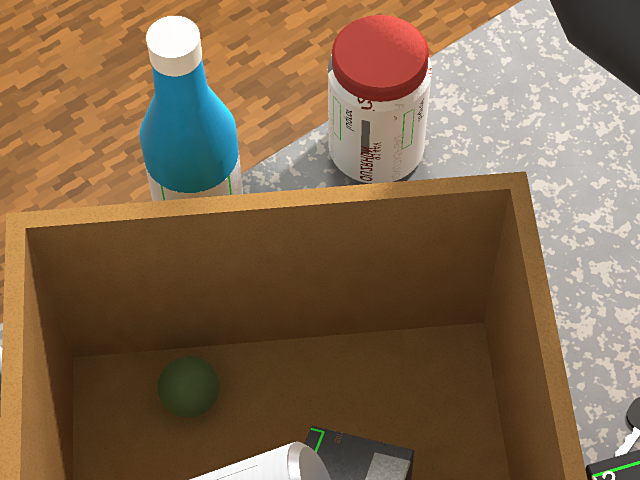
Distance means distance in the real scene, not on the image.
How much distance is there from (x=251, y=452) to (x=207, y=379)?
56 millimetres

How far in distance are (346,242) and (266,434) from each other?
15.1 cm

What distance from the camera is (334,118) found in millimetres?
964

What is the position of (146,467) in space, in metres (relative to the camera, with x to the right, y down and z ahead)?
(-0.111, 0.146, 0.897)

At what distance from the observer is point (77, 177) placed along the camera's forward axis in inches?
80.51

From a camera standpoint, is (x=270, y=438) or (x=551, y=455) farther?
(x=270, y=438)

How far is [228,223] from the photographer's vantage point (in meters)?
0.809

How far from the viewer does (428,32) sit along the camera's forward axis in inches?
85.71

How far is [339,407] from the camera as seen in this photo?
917mm

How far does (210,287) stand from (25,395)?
16.0 cm

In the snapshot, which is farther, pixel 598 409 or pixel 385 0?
pixel 385 0

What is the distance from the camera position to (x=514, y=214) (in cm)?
79.8

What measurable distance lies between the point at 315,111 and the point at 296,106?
0.030 metres

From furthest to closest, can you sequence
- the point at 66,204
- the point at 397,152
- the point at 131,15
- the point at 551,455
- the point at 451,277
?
the point at 131,15, the point at 66,204, the point at 397,152, the point at 451,277, the point at 551,455

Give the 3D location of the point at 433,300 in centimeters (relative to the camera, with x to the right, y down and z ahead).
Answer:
(7.4, 4.0, 91.4)

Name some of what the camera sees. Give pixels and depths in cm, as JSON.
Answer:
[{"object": "bottle", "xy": [186, 121], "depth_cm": 82.7}, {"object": "jar", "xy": [378, 98], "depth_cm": 92.0}]

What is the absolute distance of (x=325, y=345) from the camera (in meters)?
0.940

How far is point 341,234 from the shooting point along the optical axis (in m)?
0.831
